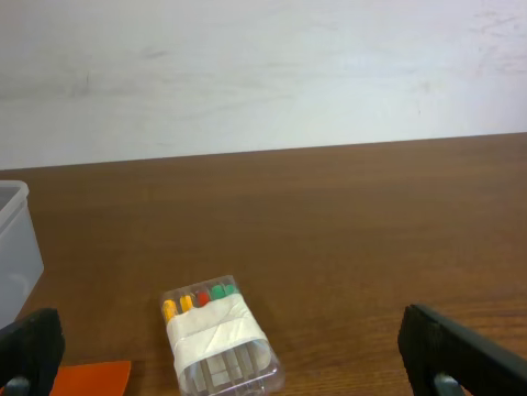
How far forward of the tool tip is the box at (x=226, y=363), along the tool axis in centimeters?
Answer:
9.5 centimetres
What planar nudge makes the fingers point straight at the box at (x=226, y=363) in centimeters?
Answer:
left 0.4 centimetres, down 13.2 centimetres
